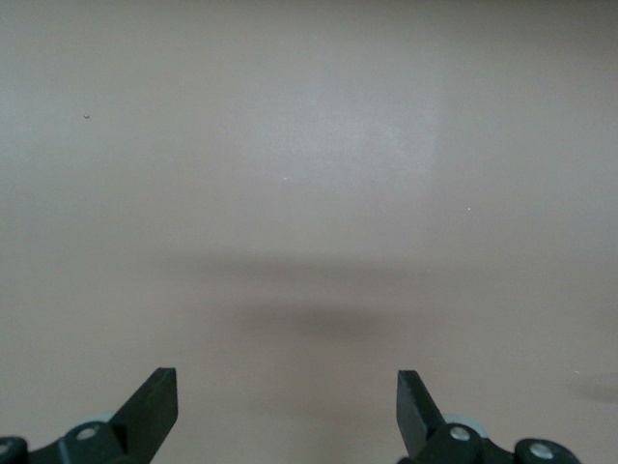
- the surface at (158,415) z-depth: 13.3 centimetres
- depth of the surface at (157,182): 55.7 centimetres
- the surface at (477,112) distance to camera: 52.6 centimetres
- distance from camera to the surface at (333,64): 52.5 centimetres
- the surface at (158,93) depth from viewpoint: 53.9 centimetres
